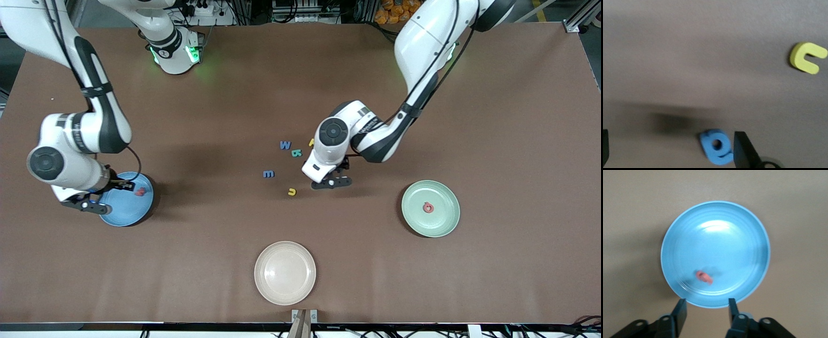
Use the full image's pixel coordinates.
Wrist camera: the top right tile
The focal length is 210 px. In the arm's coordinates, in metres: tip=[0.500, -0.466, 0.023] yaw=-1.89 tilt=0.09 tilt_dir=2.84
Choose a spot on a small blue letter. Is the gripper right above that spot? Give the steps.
Small blue letter: at (717, 146)
Spot straight below the gripper: (673, 125)
Gap right in the image ≈ 0.039 m
Gap up in the image ≈ -0.022 m
Image right, in the arm's axes = (cos(yaw), sin(yaw)) = (cos(-1.89), sin(-1.89)) = (-0.314, -0.949)
Image up, in the arm's axes = (-sin(yaw), cos(yaw)) = (0.949, -0.314)
Move = gap right × image right + gap up × image up = 0.039 × (-0.314, -0.949) + (-0.022) × (0.949, -0.314) = (-0.033, -0.030) m
Goal = tip + move = (0.500, -0.466) + (-0.033, -0.030) = (0.467, -0.496) m
Distance to move = √((-0.033)² + (-0.030)²) = 0.045 m
Lined up (within 0.02 m)? 0.045 ≥ 0.02, so no
